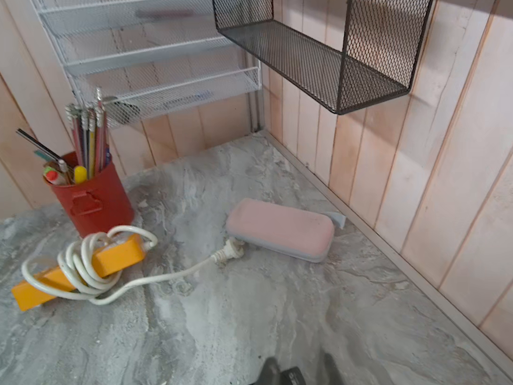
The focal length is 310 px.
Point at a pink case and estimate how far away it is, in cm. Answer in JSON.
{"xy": [296, 232], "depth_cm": 49.7}
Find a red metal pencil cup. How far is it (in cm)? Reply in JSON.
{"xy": [95, 203], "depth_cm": 48.6}
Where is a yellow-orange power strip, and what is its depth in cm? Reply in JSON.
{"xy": [117, 255], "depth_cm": 43.5}
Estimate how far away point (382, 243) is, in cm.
52.8
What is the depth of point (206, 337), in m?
0.415
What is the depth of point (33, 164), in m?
0.607
